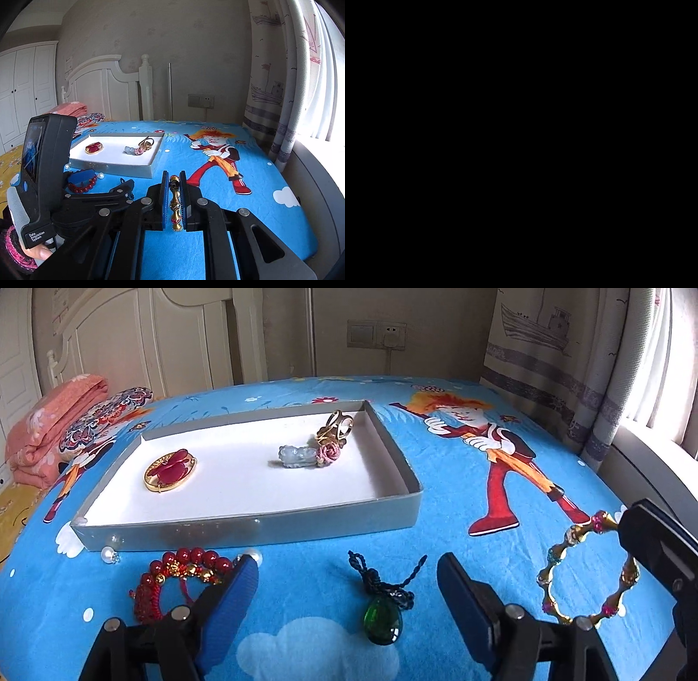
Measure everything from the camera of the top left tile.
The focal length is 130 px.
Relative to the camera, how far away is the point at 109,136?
433 millimetres

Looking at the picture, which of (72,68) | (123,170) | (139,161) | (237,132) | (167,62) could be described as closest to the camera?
(123,170)

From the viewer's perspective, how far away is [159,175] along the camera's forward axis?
0.27 meters

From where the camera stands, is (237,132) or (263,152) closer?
(263,152)

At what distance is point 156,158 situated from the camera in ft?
0.96

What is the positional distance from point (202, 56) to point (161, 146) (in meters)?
0.73

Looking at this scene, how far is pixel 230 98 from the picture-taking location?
0.78 metres

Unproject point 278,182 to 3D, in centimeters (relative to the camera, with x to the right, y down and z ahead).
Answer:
(23.2, 9.1, 21.4)

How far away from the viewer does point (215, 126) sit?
55.8 centimetres

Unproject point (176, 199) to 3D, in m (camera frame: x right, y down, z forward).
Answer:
(0.003, 0.056, 0.117)

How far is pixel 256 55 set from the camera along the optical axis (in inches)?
17.01

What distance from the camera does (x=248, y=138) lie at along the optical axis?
0.43 metres

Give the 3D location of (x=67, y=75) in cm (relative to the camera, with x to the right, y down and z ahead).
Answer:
(-150.6, -94.3, 132.2)

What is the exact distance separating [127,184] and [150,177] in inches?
3.43

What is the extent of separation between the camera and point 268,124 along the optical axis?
17.39 inches

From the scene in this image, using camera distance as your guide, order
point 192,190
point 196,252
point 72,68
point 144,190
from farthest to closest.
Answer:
point 72,68 > point 144,190 > point 196,252 > point 192,190

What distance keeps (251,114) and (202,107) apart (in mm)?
401

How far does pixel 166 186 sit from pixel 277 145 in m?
0.37

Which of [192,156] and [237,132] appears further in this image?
[237,132]

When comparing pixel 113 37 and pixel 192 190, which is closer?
pixel 192 190

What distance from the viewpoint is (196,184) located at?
0.24m

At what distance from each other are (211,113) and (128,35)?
0.97 m

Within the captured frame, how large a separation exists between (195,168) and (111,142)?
28.8 cm
